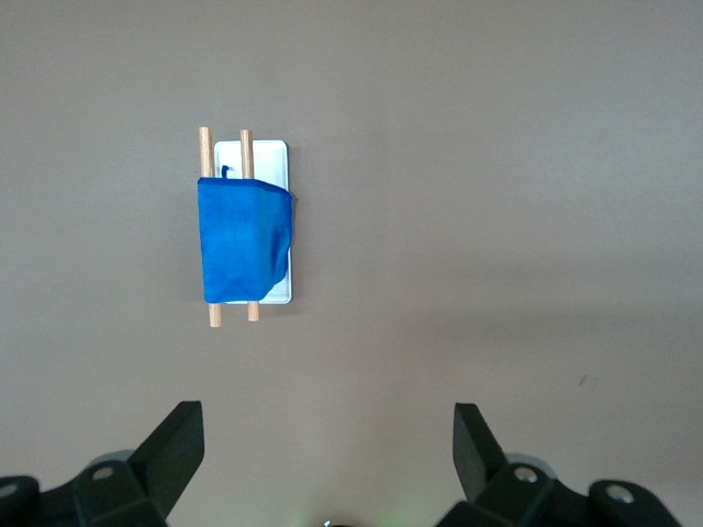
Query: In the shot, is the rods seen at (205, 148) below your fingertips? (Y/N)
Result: N
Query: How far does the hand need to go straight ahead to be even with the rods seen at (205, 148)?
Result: 35.8 cm
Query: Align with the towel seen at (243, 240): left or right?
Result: left
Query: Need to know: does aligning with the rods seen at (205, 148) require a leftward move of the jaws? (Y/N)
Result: Y
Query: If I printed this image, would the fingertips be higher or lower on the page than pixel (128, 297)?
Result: lower
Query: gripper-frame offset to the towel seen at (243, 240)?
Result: left: 12.9 cm, up: 6.4 cm and forward: 37.2 cm
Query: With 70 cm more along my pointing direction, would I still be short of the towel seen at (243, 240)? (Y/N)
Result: N
